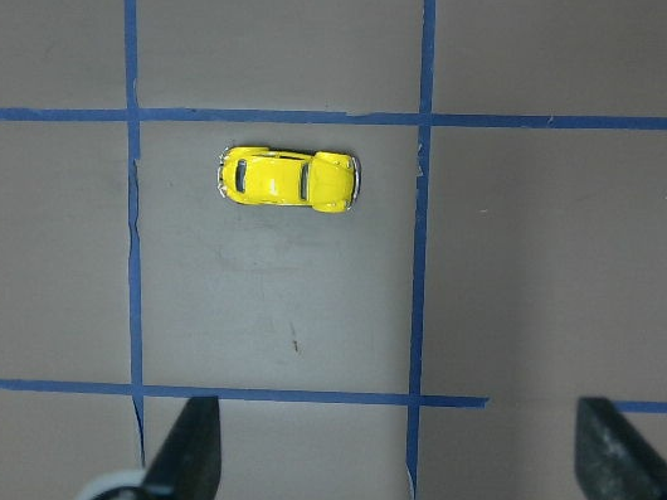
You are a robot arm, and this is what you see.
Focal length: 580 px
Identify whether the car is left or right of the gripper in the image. Left
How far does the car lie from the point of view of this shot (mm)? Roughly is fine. 447 mm
